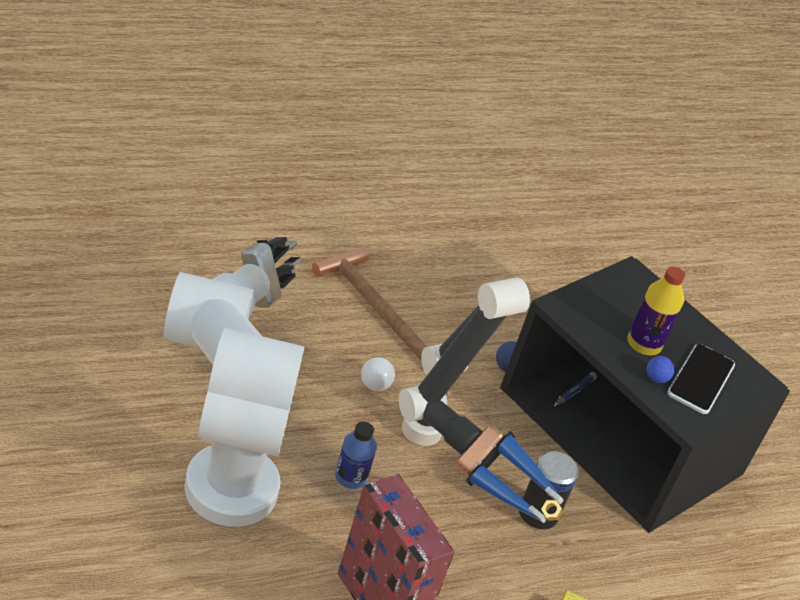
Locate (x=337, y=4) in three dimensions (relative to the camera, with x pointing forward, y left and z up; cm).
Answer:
(333.5, 14.5, 68.5)

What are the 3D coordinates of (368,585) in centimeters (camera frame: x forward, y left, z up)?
(206.6, 4.5, -41.0)

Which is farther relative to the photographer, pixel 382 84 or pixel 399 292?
pixel 382 84

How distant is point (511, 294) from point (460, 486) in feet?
1.326

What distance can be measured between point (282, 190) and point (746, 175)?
1.062 metres

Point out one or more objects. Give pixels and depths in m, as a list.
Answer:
- can [559, 478]: 2.213 m
- ball [660, 369]: 2.259 m

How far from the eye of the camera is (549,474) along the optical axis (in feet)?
7.267

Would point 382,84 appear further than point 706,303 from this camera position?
Yes

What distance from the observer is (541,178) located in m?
2.997

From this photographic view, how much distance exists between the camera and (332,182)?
9.314 ft

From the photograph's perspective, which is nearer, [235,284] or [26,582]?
[26,582]

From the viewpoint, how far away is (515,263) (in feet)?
9.096

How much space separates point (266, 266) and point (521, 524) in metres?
0.590

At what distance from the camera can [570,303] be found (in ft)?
7.833

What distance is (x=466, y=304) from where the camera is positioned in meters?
2.654

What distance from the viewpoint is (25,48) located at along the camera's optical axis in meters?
2.954

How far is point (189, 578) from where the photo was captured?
2.084 m

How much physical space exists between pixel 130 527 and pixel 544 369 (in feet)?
2.640
